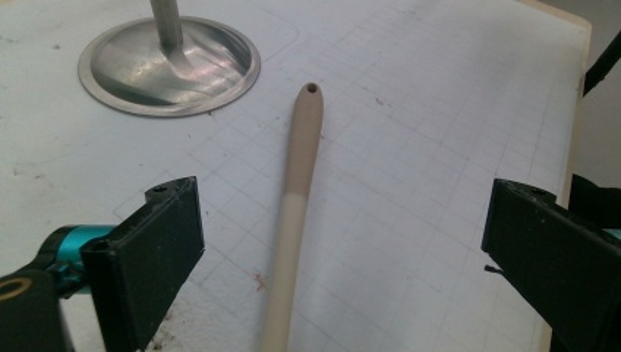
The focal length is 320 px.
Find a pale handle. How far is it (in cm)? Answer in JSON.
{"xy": [306, 118], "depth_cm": 23.5}
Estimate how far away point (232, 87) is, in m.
0.265
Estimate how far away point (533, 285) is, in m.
0.075
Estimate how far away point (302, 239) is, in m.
0.192
